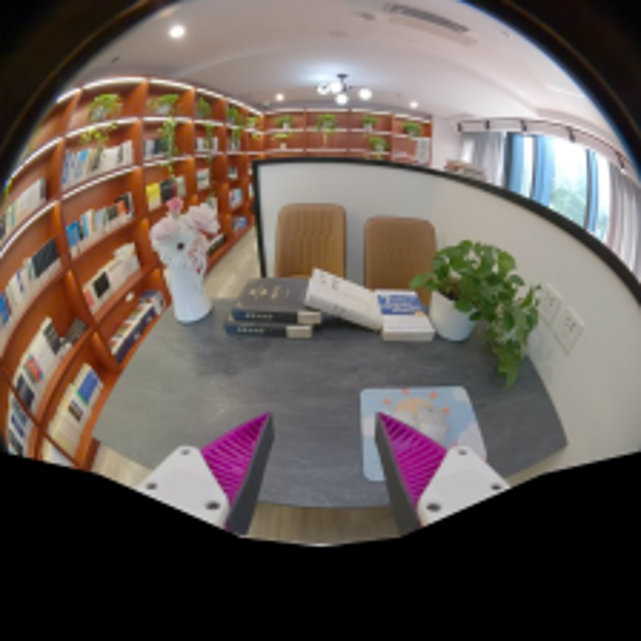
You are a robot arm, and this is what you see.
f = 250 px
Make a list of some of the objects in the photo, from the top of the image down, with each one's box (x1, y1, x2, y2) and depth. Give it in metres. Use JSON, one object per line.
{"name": "green potted plant", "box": [363, 114, 378, 132], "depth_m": 3.364}
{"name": "green potted plant", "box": [275, 114, 295, 129], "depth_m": 3.455}
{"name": "green potted plant", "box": [315, 114, 338, 143], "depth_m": 3.435}
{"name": "green potted plant", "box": [401, 123, 424, 137], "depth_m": 3.313}
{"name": "brown chair", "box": [275, 203, 346, 278], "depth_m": 1.419}
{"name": "brown chair", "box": [363, 217, 438, 303], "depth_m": 1.183}
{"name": "green potted plant", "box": [409, 240, 541, 389], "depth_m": 0.439}
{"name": "white flower vase", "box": [163, 266, 212, 323], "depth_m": 0.671}
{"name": "book", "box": [306, 269, 383, 329], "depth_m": 0.641}
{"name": "book", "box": [232, 278, 323, 326], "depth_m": 0.668}
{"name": "book", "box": [375, 289, 435, 341], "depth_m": 0.665}
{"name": "white flower vase", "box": [429, 292, 478, 341], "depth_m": 0.605}
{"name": "book", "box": [223, 315, 315, 338], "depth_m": 0.643}
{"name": "light blue mouse pad", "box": [361, 386, 486, 481], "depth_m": 0.452}

